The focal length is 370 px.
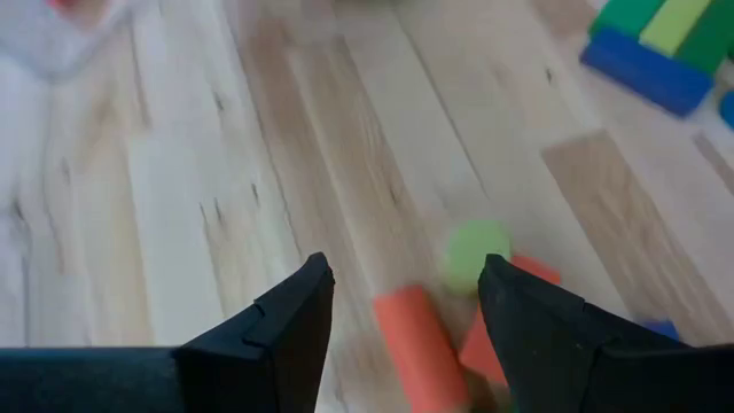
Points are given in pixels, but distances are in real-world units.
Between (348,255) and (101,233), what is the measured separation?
167 mm

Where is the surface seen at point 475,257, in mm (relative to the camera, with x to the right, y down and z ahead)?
(46, 21, 162)

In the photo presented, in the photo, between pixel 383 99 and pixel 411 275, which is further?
pixel 383 99

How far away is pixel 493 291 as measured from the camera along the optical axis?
94mm

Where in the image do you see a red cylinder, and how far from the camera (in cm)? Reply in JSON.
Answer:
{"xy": [415, 351], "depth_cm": 18.0}

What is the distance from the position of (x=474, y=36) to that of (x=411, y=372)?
231 mm

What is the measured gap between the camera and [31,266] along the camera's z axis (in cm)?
24.1

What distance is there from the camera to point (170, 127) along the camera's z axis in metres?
0.267

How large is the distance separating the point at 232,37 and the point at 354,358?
0.831ft

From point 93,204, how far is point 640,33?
38.4 centimetres

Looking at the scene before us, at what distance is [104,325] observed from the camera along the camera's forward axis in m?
0.225

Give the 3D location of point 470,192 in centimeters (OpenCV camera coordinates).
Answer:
(6.2, -1.1, 23.2)

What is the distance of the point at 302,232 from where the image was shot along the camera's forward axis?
0.765 feet

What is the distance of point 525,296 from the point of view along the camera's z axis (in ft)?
0.259

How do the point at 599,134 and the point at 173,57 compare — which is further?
the point at 173,57

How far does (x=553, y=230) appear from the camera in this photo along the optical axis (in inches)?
8.66

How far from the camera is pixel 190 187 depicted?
0.820 feet

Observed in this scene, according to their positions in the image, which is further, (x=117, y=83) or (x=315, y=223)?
(x=117, y=83)

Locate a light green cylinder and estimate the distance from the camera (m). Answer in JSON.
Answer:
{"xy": [476, 255], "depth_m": 0.162}
